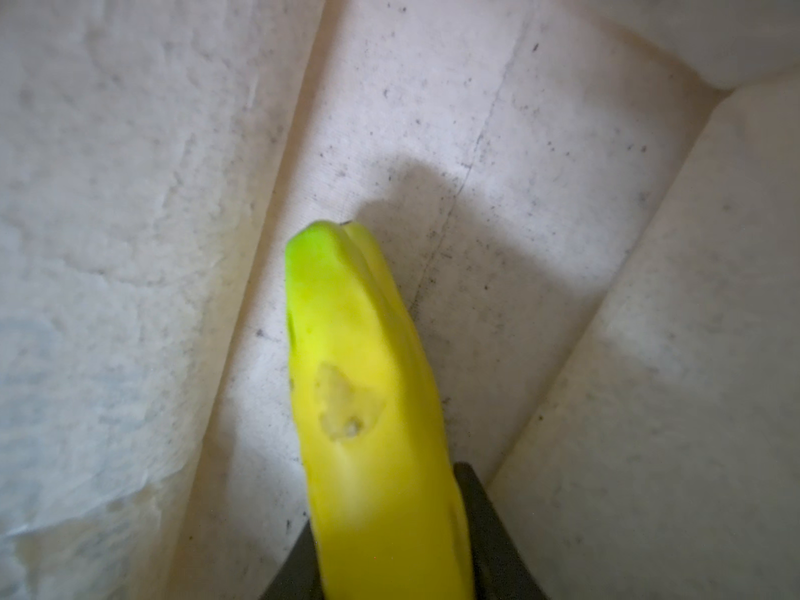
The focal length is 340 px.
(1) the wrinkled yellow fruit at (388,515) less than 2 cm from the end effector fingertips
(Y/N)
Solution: N
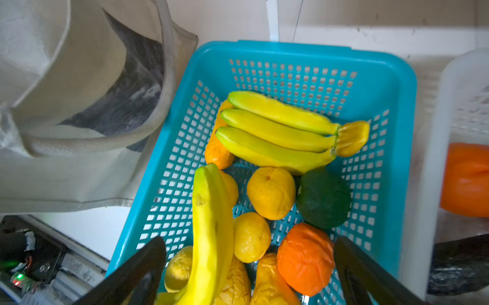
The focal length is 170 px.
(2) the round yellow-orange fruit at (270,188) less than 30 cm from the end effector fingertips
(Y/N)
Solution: Y
